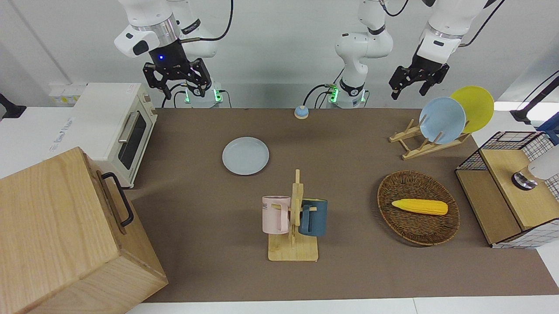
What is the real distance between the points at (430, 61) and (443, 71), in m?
0.101
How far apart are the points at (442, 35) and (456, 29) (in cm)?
2.7
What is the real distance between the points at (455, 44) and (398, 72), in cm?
13.8
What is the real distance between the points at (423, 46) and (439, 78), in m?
0.188
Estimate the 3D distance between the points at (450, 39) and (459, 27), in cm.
2.7
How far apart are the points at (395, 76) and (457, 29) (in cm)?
16.7
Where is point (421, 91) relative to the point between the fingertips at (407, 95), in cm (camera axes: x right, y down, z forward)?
4.2, -1.2, 0.3
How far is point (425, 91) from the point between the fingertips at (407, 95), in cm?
4.8
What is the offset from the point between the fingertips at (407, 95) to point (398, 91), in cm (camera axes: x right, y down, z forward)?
-4.4, -0.2, -4.1
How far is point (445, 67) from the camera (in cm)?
70.5
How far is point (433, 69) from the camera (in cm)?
66.5
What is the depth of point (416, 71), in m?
0.693
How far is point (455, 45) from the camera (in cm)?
58.8
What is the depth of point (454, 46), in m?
0.591
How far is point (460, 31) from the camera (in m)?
0.576
